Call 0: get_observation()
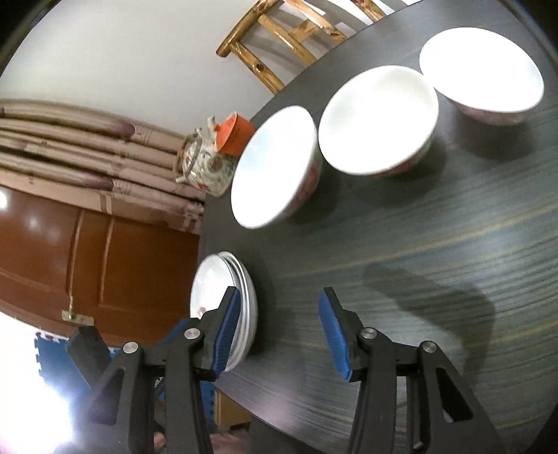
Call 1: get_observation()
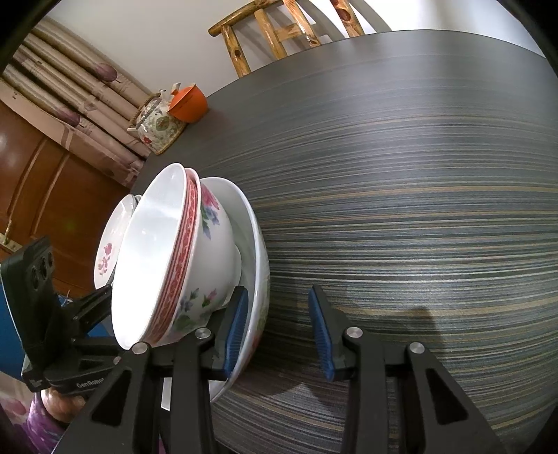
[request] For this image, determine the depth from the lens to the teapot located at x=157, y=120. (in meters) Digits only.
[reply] 0.369
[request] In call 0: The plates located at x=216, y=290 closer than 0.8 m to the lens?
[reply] Yep.
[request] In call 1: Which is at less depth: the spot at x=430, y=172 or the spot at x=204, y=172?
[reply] spot at x=430, y=172
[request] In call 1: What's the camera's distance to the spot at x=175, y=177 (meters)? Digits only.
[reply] 0.130
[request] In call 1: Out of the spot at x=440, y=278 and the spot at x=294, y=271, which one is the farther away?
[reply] spot at x=294, y=271
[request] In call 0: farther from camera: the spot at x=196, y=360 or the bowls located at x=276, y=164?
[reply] bowls located at x=276, y=164
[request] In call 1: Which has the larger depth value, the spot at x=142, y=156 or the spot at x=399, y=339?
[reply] spot at x=142, y=156
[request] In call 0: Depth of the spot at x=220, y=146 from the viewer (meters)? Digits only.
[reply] 0.366
